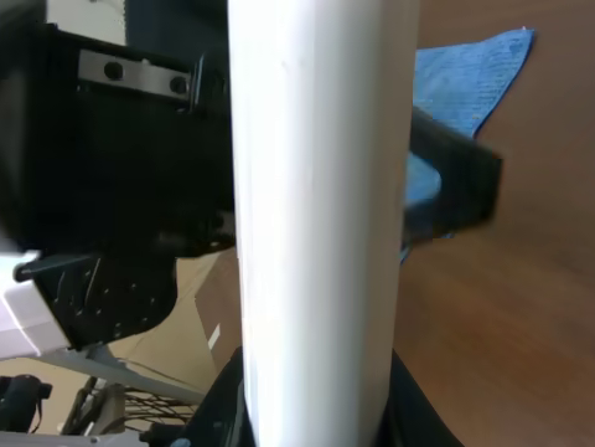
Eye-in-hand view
What's the depth to the shaft at column 320, row 212? (Unit: mm) Number only.
56
What distance separates the shaft at column 320, row 212 from the spot at pixel column 479, row 293? (Unit: mm) Number only.
348
Measured from the camera, is the spot at pixel column 575, row 335 farther than the spot at pixel column 144, row 60? Return a boolean.
True
From the camera's point of view, which is nearer: the spot at pixel column 479, row 293 or the spot at pixel column 577, row 319?
spot at pixel column 577, row 319
In this image, which is closer: the spot at pixel column 539, row 415 or the spot at pixel column 455, row 420?
spot at pixel column 539, row 415
What distance is the spot at pixel column 195, row 237 from the camera at? (Unit: mm) Number only.
144
